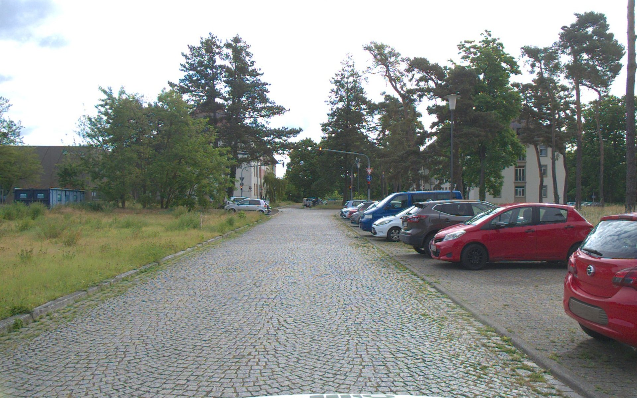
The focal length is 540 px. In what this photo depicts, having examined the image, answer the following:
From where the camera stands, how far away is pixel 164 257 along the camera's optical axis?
13.8 m

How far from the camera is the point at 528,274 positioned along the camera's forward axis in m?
11.6

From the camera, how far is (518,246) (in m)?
12.4

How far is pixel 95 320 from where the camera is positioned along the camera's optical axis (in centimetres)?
701

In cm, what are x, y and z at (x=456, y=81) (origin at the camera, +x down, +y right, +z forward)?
(-986, 1198, 4852)

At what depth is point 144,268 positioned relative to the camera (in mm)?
11923

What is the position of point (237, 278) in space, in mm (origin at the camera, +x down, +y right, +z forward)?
(1540, -1697, 10515)

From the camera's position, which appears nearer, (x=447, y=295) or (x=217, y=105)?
(x=447, y=295)

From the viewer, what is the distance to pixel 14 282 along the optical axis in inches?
361

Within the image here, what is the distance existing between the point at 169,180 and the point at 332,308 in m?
39.8

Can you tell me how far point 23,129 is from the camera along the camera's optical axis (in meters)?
70.8

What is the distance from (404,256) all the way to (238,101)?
57275 mm

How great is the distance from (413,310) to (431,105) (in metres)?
41.2

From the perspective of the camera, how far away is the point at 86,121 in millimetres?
45314

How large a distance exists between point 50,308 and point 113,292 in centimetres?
178

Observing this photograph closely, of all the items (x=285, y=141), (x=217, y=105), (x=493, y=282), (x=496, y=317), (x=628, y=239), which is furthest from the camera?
(x=285, y=141)

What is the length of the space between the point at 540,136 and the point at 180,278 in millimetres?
76460

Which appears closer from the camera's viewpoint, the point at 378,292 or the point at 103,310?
the point at 103,310

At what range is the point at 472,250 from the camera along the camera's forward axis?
12424 mm

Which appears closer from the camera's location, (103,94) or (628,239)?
(628,239)

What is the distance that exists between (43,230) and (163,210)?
70.4 feet

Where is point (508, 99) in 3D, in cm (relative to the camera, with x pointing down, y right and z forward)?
(-981, 1987, 5748)

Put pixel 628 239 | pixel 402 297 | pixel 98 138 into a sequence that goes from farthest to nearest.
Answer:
pixel 98 138, pixel 402 297, pixel 628 239
